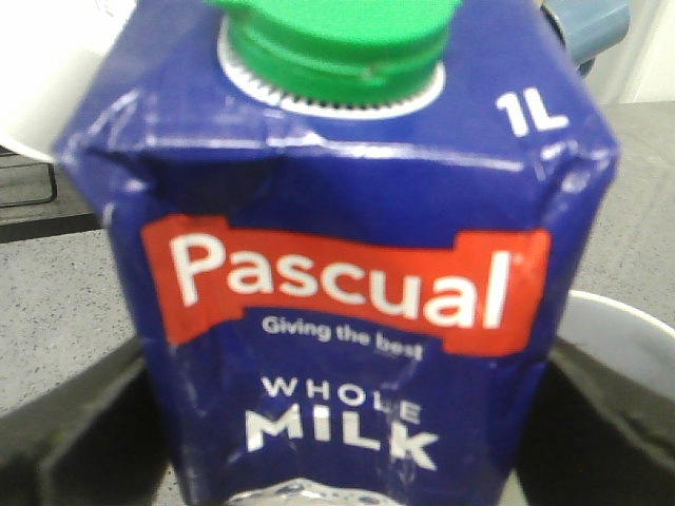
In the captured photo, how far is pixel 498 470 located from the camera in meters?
0.083

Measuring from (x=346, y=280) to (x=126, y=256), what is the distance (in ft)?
0.086

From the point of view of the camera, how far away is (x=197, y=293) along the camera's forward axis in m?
0.064

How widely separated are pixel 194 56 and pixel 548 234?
0.150ft

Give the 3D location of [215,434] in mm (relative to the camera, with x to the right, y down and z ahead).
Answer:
(-19, 31, 79)

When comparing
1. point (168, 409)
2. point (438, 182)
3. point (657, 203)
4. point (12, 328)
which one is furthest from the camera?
point (657, 203)

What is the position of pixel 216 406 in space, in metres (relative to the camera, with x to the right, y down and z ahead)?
(-0.018, 0.026, 0.075)

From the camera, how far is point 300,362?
7.0cm

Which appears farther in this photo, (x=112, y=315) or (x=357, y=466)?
(x=112, y=315)

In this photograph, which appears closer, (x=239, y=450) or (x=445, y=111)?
(x=445, y=111)

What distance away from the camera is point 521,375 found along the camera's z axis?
0.069 meters

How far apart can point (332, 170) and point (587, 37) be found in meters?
0.451

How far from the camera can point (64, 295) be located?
0.302 m

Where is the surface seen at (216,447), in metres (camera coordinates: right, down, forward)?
(-0.019, 0.034, 0.081)

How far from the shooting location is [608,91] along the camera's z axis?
2.538 ft

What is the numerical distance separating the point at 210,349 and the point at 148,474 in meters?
0.036

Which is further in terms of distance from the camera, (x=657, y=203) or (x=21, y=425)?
(x=657, y=203)

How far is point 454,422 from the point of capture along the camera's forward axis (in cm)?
7.4

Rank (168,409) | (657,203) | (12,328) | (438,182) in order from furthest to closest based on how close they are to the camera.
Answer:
(657,203) > (12,328) > (168,409) > (438,182)

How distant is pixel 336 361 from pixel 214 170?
0.031 meters

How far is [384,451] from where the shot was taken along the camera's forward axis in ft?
0.261

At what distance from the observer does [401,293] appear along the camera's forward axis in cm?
6.1

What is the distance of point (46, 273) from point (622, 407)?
12.82 inches
